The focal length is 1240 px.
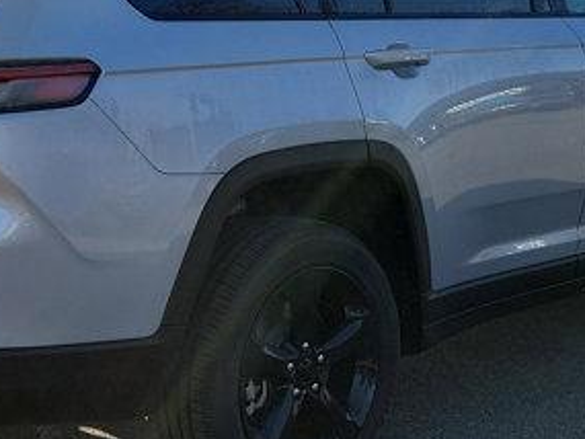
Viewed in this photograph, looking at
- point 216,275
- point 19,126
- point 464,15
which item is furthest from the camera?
point 464,15

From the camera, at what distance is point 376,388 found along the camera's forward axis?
144 inches

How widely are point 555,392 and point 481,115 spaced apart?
129 cm

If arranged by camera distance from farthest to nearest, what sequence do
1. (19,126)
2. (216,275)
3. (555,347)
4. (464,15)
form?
(555,347), (464,15), (216,275), (19,126)

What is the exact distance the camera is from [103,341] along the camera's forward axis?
2.93 metres

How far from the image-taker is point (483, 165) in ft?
12.7

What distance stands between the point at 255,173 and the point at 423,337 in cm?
99

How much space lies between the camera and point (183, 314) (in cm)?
306

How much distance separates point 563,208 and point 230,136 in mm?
1621

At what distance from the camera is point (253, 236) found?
10.8 ft

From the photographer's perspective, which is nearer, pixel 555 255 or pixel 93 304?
pixel 93 304

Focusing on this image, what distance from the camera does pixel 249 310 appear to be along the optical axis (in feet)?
10.6

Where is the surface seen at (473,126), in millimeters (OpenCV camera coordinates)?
(549, -285, 3794)

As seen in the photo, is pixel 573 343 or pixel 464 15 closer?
pixel 464 15

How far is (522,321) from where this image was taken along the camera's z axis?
5.57m

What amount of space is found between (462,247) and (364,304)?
454 millimetres

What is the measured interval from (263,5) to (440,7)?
0.75 m

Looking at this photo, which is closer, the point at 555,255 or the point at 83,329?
the point at 83,329

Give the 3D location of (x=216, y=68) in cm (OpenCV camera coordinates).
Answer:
(-19, -38, 306)

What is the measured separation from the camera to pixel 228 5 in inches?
127

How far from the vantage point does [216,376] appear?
10.4 ft

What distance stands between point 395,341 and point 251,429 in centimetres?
58

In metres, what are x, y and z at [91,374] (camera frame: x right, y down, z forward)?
(-0.48, 0.37, 2.94)
